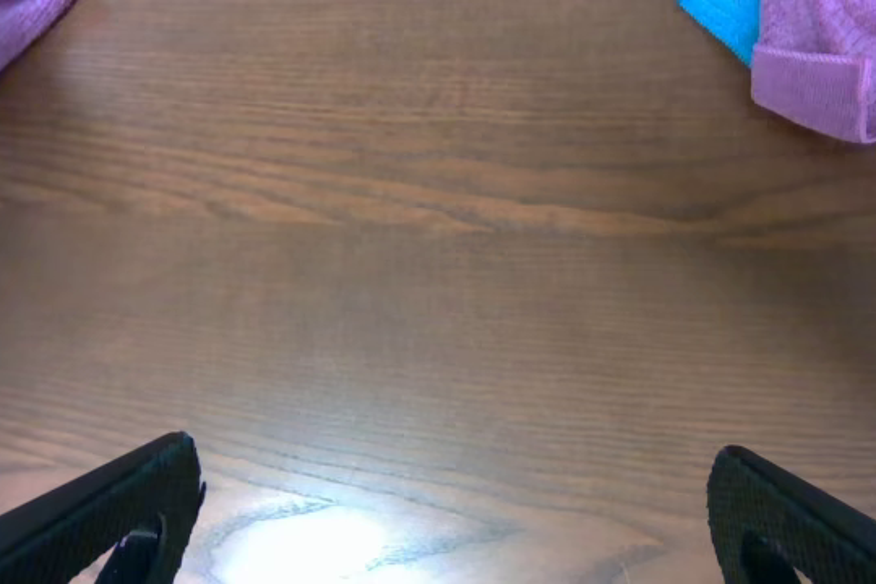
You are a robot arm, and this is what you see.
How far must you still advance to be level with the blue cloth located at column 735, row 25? Around 317 mm to go.
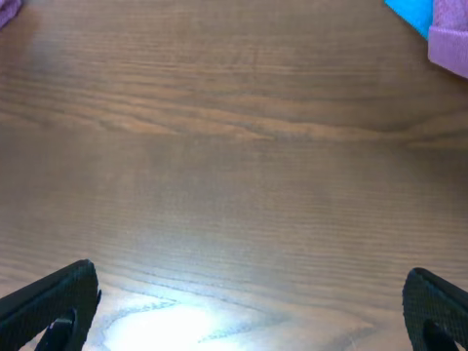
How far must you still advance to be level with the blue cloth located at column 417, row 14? Around 318 mm to go.
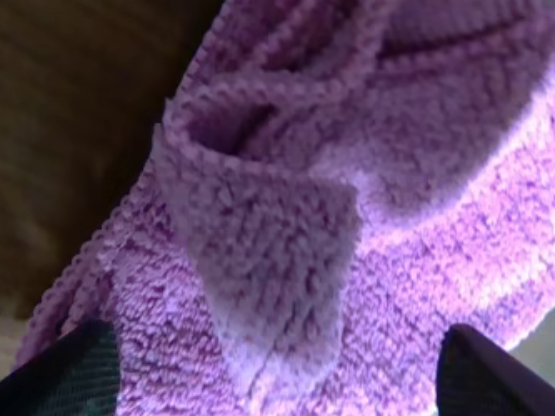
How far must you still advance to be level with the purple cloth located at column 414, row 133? Around 17 mm to go.
